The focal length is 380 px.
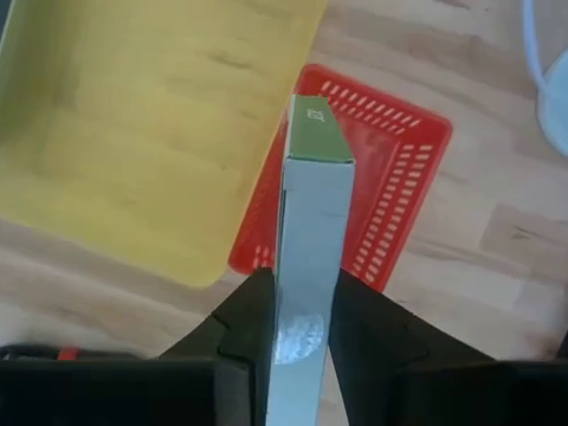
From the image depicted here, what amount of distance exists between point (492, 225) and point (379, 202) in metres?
0.11

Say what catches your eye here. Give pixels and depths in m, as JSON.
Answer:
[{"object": "box", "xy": [310, 225], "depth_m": 0.087}]

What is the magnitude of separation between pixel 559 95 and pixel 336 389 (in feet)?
1.03

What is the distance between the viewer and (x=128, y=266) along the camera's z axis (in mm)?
327

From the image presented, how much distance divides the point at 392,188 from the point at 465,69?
4.64 inches

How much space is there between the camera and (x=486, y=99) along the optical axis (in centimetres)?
32.9

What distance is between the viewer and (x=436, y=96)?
32.6 cm

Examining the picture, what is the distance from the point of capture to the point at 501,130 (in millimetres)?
333

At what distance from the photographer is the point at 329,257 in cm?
8.9

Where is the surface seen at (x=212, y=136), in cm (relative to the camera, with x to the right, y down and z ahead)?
(-6.0, -6.3, 31.8)

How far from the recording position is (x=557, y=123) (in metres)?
0.33

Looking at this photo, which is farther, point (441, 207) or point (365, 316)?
point (441, 207)

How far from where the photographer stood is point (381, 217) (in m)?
0.31

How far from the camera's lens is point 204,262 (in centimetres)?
33.1

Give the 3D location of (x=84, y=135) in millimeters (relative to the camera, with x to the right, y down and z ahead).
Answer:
(-166, -65, 310)

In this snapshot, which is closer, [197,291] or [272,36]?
[272,36]

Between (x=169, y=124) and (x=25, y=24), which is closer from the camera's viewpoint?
(x=25, y=24)

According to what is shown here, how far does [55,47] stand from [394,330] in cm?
33.9
